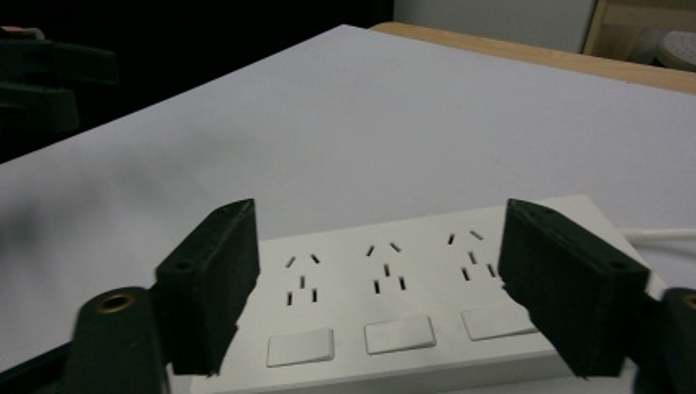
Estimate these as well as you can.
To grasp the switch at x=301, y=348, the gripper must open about 1.2cm.
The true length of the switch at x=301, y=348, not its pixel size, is 2.8cm.
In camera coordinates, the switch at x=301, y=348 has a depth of 15.6cm.
